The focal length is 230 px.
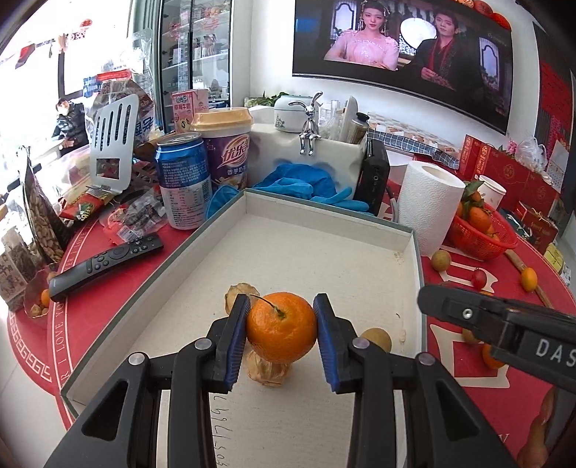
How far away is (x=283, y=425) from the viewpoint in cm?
10.3

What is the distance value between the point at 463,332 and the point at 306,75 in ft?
6.268

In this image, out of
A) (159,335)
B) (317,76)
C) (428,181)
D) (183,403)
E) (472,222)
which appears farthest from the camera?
(317,76)

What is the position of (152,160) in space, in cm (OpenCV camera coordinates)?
(-26.1, -14.5, 36.5)

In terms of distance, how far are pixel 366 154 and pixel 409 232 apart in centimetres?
12.7

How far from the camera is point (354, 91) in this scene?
149.4 cm

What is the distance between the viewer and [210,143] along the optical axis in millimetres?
246

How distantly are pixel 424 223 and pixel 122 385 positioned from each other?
285 mm

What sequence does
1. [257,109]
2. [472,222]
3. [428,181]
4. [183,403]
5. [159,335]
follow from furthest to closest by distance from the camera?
[257,109] → [472,222] → [428,181] → [159,335] → [183,403]

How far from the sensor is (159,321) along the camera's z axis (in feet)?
0.512

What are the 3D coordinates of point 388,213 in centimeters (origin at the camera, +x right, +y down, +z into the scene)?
(15.4, -3.3, 32.4)

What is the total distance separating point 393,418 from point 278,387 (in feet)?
0.344

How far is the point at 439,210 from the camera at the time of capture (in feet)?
0.693

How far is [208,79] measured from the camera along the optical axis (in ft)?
5.251

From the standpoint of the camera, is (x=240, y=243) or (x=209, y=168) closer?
(x=240, y=243)

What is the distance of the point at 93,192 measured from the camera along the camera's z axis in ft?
0.892

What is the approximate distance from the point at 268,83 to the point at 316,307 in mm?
2107

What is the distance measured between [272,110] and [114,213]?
0.288 meters

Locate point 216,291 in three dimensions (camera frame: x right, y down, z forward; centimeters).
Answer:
(-6.2, 5.0, 18.8)

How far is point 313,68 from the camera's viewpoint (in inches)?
56.51

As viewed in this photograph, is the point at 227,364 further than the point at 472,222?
No

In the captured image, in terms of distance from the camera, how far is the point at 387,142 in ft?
4.403

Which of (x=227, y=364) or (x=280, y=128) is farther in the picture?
(x=280, y=128)
